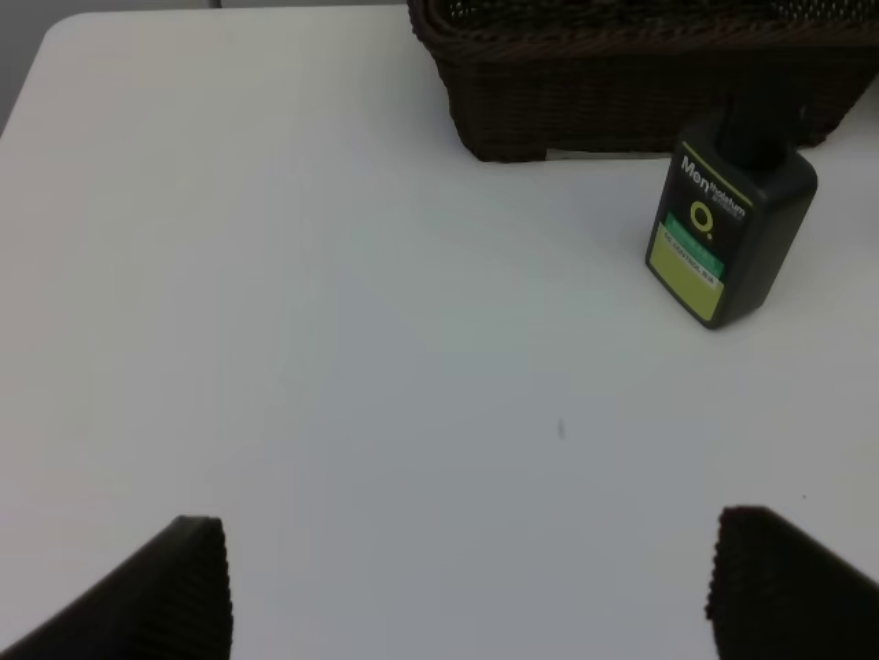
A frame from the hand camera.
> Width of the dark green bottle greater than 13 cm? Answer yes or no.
No.
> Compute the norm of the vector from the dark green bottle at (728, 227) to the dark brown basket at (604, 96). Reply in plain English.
The 3D distance between the dark green bottle and the dark brown basket comes to 13.2 cm.
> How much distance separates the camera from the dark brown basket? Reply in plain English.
The dark brown basket lies at roughly 47.5 cm from the camera.
